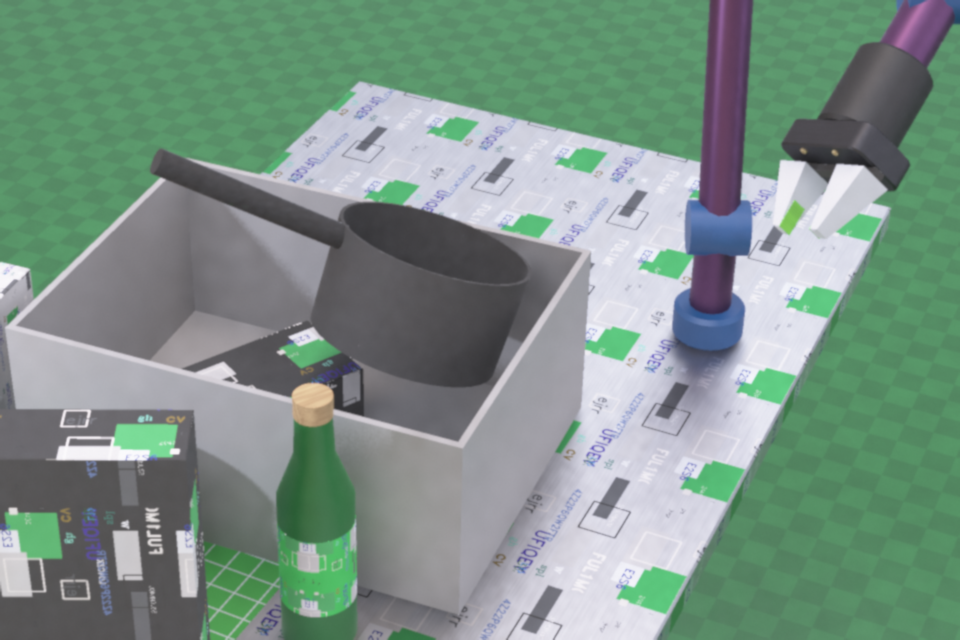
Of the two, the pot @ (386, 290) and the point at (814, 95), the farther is the point at (814, 95).
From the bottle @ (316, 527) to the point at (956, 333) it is 1.91m.
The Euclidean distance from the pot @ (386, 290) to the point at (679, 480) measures 0.33m.
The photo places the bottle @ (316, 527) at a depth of 1.51m.
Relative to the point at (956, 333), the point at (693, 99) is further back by 0.61m.
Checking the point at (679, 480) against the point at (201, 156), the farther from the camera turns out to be the point at (201, 156).
